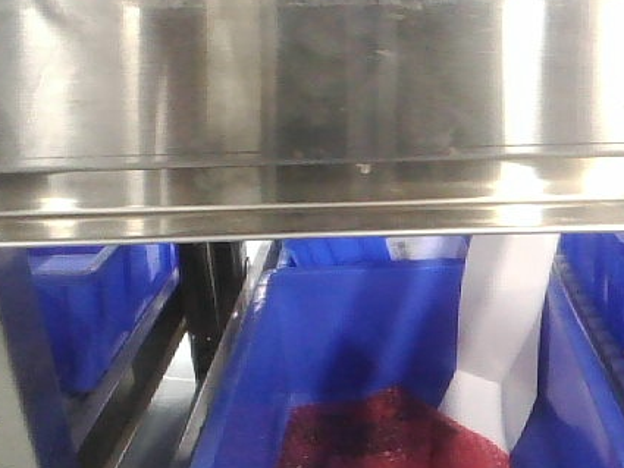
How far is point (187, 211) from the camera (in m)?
0.31
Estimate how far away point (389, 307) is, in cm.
89.1
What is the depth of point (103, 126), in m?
0.27
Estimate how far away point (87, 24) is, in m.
0.26
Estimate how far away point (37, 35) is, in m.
0.26
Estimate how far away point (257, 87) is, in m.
0.26
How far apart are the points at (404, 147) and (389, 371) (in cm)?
70.4
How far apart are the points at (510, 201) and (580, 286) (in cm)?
93.7
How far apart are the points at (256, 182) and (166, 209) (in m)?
0.04
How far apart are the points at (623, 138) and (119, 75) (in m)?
0.19
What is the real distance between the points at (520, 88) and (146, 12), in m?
0.14
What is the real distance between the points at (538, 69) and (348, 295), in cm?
66.9
